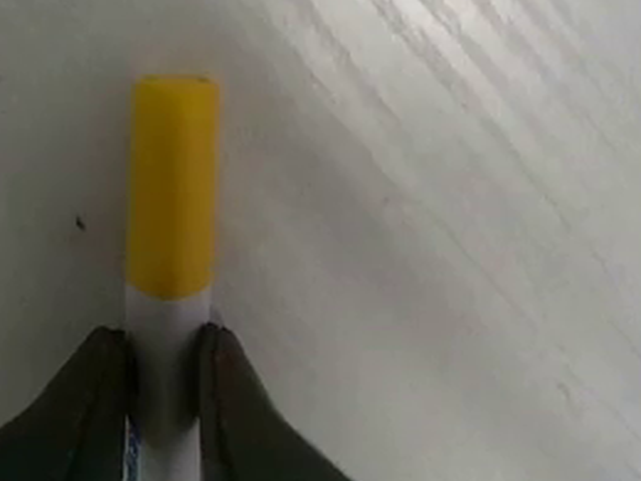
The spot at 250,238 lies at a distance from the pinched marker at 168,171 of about 19 mm.
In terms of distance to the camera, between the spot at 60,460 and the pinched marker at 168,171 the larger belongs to the pinched marker at 168,171.
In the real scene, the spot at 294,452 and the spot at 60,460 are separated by 23 mm, point to point.
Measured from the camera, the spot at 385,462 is 156 mm away.
